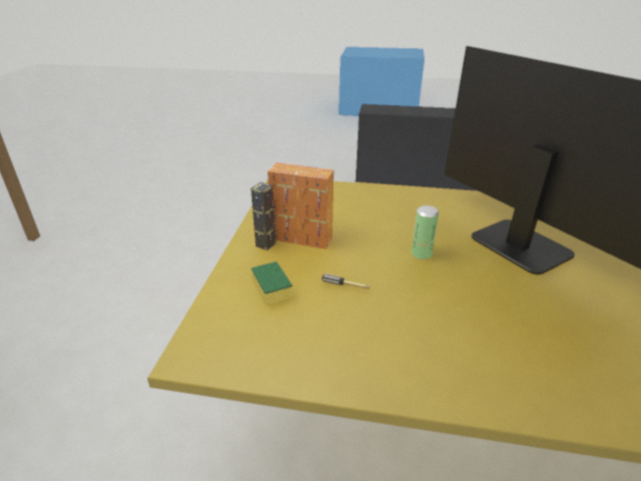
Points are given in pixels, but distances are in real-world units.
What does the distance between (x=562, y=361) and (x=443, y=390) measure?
0.845 feet

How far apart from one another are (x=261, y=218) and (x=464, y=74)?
2.169 ft

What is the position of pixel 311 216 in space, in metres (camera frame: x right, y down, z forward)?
(-0.023, -0.061, 1.181)

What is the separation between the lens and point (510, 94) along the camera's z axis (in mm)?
1131

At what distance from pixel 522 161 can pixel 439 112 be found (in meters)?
1.240

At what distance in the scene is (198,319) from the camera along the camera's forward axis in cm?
99.2

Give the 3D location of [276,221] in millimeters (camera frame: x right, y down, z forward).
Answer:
(-118, -50, 1224)

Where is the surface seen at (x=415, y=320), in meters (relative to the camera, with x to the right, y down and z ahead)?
(0.205, 0.173, 0.996)

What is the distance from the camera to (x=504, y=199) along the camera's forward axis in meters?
1.237

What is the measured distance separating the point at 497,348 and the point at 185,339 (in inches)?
25.05

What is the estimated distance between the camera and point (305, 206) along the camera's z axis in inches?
46.09

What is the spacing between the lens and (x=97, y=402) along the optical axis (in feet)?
4.994

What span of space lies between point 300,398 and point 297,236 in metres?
0.503

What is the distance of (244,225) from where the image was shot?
4.341 feet

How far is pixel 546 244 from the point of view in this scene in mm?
1234

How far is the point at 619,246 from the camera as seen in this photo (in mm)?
1018

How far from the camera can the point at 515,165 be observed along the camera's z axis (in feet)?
3.865
